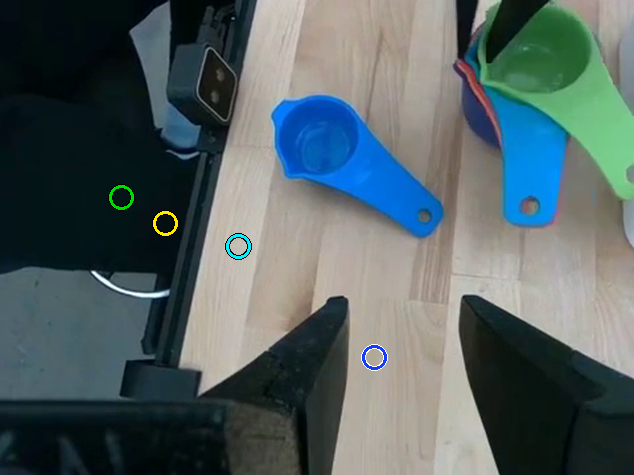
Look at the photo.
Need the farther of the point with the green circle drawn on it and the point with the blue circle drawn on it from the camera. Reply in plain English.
My answer is the point with the green circle drawn on it.
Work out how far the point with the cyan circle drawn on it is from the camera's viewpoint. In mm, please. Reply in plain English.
Estimated at 331 millimeters.
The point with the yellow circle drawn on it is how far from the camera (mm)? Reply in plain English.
Roughly 357 millimeters.
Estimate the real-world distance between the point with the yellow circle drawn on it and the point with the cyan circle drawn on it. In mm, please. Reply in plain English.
Approximately 69 millimeters.
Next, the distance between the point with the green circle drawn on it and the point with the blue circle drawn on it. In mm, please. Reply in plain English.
That's roughly 243 millimeters.
